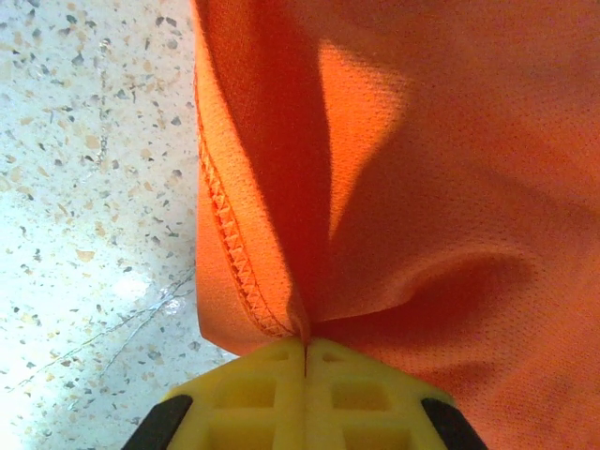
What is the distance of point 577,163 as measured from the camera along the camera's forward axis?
0.109m

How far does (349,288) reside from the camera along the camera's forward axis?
0.112 m

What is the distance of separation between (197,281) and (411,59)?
0.090m

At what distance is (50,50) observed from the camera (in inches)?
3.92

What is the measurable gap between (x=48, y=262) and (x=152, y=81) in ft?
0.213

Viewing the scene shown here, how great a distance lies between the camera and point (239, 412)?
5.9cm

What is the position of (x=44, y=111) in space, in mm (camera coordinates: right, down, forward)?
(-73, -32, 103)

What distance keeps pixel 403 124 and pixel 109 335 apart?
0.114 meters

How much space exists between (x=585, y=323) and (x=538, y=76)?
0.082m

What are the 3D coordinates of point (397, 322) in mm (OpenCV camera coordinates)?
(31, 31, 113)

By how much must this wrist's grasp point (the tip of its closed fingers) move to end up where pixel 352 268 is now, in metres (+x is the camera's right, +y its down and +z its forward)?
(0.015, -0.021, 0.019)

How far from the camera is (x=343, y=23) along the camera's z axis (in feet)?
0.328

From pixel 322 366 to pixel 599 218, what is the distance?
0.102 meters

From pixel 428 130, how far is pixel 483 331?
0.061 metres

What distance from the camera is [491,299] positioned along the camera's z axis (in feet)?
0.350

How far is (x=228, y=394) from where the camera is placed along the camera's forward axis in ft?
0.227

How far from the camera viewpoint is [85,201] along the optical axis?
0.109 m

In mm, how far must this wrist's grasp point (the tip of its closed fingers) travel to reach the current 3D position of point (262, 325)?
18

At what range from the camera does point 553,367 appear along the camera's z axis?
0.122 meters

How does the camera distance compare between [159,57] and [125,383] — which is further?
[125,383]

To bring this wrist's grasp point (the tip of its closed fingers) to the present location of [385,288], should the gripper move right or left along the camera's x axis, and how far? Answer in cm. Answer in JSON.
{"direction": "right", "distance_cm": 2.5}

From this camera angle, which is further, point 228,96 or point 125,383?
point 125,383

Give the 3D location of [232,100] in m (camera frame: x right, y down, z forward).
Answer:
(-0.018, -0.033, 0.099)

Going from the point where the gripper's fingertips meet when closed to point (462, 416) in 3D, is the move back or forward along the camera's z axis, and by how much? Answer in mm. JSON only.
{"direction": "back", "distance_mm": 36}
